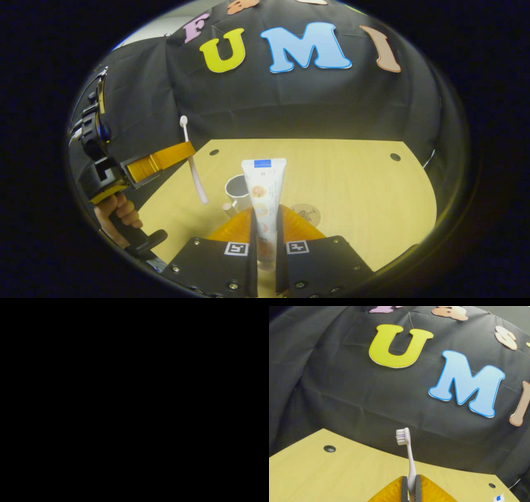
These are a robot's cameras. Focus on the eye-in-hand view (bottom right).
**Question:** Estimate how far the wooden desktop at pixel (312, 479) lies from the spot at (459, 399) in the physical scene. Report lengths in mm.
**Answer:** Looks like 746 millimetres.

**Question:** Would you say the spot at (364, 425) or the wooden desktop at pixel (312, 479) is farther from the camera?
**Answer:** Probably the spot at (364, 425).

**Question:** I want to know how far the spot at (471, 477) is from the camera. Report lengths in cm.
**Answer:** The spot at (471, 477) sits about 53.4 centimetres away.

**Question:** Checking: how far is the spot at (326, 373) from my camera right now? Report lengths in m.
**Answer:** That's 0.661 metres.

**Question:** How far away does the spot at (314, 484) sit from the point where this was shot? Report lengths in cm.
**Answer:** Depth: 24.7 centimetres.

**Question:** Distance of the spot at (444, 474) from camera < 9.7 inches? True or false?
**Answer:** false

